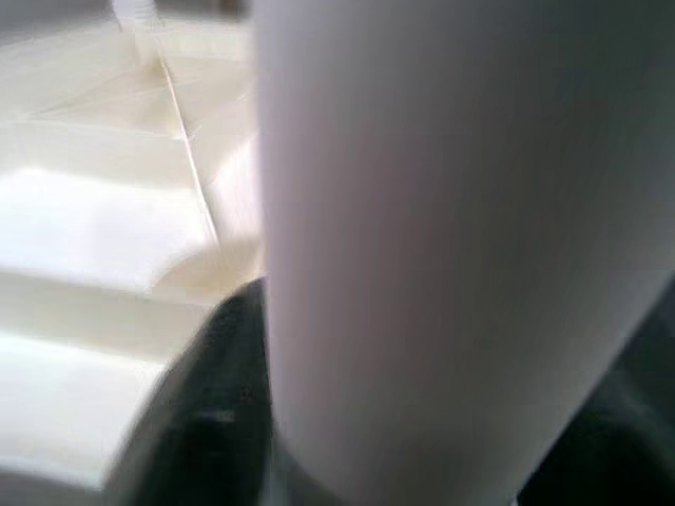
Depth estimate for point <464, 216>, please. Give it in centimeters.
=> 4.5 centimeters
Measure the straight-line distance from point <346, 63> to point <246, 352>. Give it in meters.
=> 0.041 meters
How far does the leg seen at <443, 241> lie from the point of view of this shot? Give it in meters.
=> 0.047 meters
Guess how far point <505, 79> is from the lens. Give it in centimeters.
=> 3.9 centimeters
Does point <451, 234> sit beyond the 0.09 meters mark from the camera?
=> No
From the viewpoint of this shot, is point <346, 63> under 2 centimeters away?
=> No
